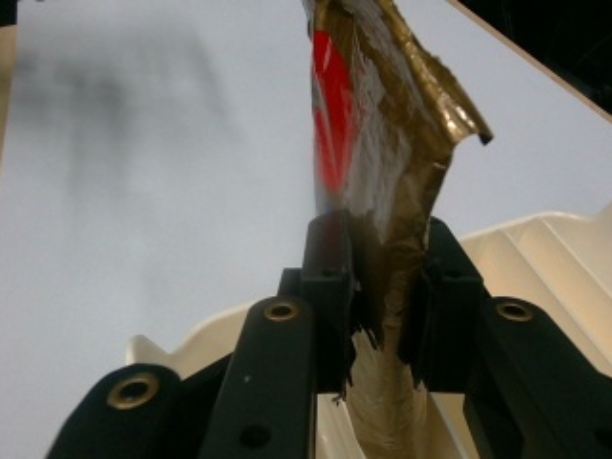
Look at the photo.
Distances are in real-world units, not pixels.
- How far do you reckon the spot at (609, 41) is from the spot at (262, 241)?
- ~149.8cm
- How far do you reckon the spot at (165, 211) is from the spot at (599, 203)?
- ~31.8cm
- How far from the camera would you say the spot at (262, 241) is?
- ~28.2cm
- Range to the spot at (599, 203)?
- ~29.4cm
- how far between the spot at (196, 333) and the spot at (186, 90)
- ~28.4cm
